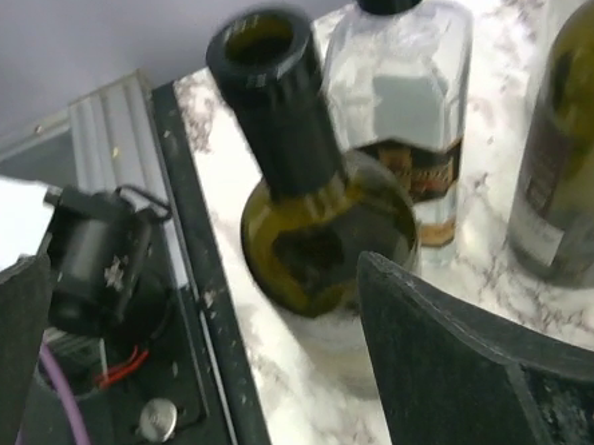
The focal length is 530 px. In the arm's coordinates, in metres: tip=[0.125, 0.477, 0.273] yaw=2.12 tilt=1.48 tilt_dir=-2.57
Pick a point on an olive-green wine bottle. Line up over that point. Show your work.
Olive-green wine bottle: at (579, 209)
Spot straight below the gripper: (332, 437)
Error right in the image ~ 0.152 m
Error up in the image ~ 0.077 m
Image right, in the arm's axes = (cos(yaw), sin(yaw)) = (cos(2.12), sin(2.12)) = (-0.522, 0.853)
Image up, in the arm's axes = (-sin(yaw), cos(yaw)) = (-0.853, -0.522)
Move = error right * image right + error up * image up = 0.152 * (-0.522, 0.853) + 0.077 * (-0.853, -0.522) = (-0.145, 0.089) m
New position = tip + move = (0.125, 0.477) + (-0.145, 0.089) = (-0.020, 0.566) m
Length of the move = sqrt((-0.145)**2 + 0.089**2) = 0.170 m
Lined up already (within 0.02 m)? 0.170 >= 0.02, so no
